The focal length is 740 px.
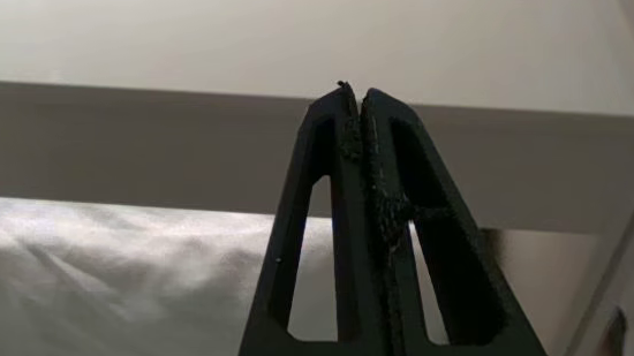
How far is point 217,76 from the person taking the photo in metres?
0.40

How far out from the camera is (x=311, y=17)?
0.44m

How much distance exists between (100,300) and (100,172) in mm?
317

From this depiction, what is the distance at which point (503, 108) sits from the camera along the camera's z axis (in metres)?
0.39

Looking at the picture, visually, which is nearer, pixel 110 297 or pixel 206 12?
pixel 206 12

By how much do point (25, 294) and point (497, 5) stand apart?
52.4 centimetres

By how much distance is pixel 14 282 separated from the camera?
0.72m

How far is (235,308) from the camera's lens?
705 mm

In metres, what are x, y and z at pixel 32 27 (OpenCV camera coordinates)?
(-0.164, -0.087, 0.427)

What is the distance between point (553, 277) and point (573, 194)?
0.464 ft

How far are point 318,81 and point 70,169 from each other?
157 millimetres

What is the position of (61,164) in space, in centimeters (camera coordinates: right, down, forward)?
(-14.9, -0.8, 43.5)

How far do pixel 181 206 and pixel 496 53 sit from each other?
20.3cm

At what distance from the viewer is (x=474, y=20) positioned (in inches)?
17.35

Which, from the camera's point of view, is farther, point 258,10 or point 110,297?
point 110,297

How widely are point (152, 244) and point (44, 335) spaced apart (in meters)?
0.15

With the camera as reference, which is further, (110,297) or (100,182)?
(110,297)

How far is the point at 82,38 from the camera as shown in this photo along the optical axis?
16.49 inches

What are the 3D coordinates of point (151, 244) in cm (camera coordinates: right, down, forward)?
(-15.9, 6.4, 71.9)

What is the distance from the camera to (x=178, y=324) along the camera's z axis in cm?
71.6

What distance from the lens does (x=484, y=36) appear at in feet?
1.41
